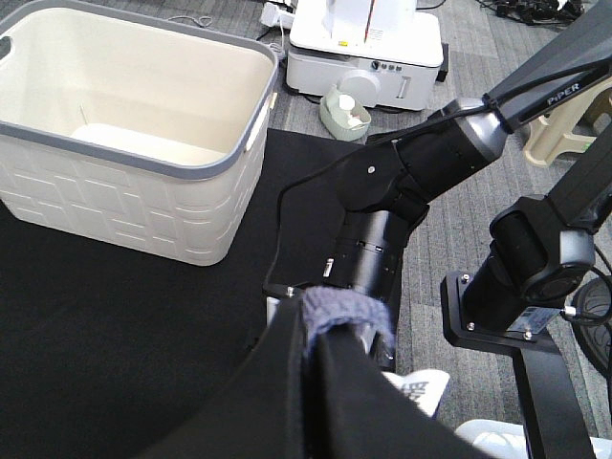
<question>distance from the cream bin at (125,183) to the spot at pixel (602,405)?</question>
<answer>~1.33 m</answer>
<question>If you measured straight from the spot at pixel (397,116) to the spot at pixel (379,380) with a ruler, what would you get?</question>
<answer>~2.08 m</answer>
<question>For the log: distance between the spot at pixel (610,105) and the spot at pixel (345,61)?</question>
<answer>~1.15 m</answer>
